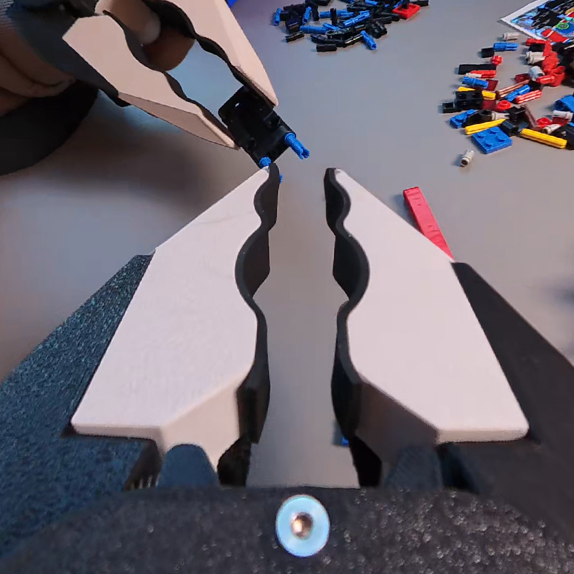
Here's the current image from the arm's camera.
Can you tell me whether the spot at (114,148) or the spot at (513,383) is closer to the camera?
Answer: spot at (513,383)
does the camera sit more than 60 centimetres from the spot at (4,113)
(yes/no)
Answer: no
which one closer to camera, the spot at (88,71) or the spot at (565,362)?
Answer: spot at (565,362)
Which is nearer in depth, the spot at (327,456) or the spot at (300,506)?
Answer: spot at (300,506)
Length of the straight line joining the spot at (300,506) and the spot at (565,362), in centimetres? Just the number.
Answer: 4.9
